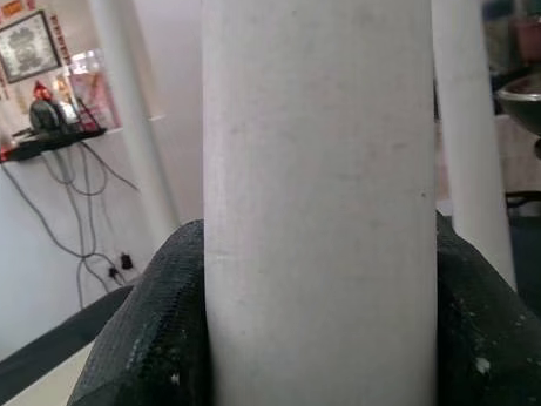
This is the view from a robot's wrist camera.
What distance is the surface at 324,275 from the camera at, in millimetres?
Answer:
approximately 59 mm
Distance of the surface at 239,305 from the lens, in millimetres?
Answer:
approximately 62 mm
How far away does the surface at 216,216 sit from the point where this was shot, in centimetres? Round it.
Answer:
approximately 6 cm
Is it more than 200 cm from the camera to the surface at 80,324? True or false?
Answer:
false
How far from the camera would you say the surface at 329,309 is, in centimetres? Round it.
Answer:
approximately 6 cm
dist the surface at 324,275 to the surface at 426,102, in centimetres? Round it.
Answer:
approximately 3 cm
